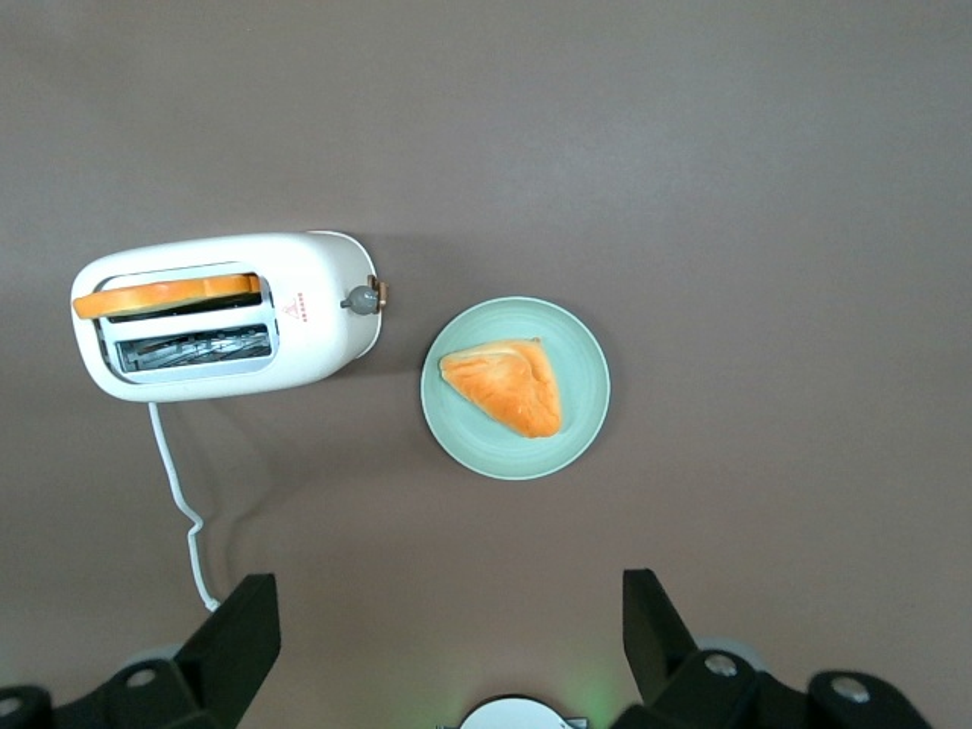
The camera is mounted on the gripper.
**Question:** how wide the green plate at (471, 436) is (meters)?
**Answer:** 0.199 meters

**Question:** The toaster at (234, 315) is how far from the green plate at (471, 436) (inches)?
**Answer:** 10.9 inches

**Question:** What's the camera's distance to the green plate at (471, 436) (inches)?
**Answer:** 25.2 inches

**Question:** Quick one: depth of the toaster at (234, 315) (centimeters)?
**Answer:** 47.1 centimeters

